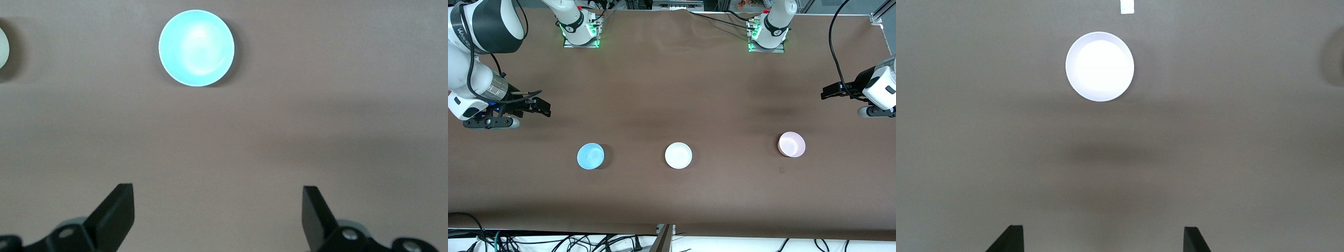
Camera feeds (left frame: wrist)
lateral delta fingertips to the blue bowl seen at (197,48)
Round it.
Left: 0.06m.
How far must you still advance to be level with the blue bowl seen at (197,48)? Round it.
0.34m.
